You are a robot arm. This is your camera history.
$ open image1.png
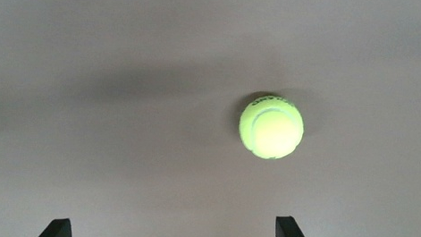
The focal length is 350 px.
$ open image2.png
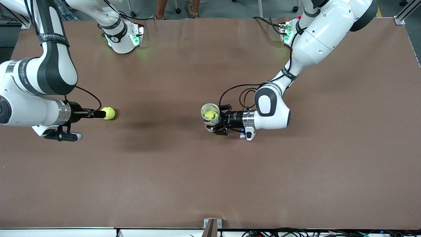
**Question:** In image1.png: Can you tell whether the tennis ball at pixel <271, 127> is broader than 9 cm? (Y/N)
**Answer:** N

